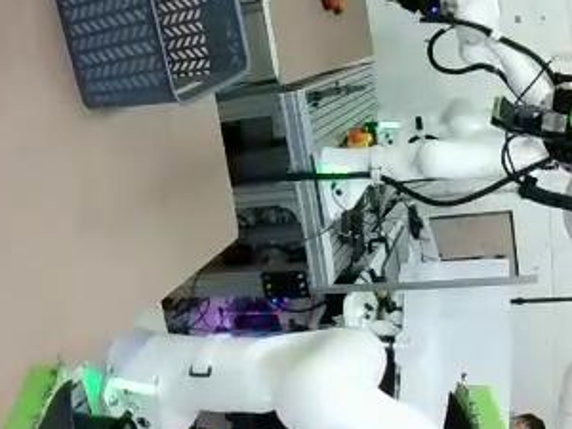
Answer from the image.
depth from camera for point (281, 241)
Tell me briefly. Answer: Looks like 2.67 m.
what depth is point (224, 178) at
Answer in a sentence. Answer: Its depth is about 1.11 m.
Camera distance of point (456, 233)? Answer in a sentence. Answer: Point (456, 233) sits about 2.96 m away.
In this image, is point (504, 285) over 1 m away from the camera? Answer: yes
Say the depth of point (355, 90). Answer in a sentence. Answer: It's roughly 2.58 m from the lens.
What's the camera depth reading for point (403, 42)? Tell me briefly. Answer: Looks like 3.39 m.
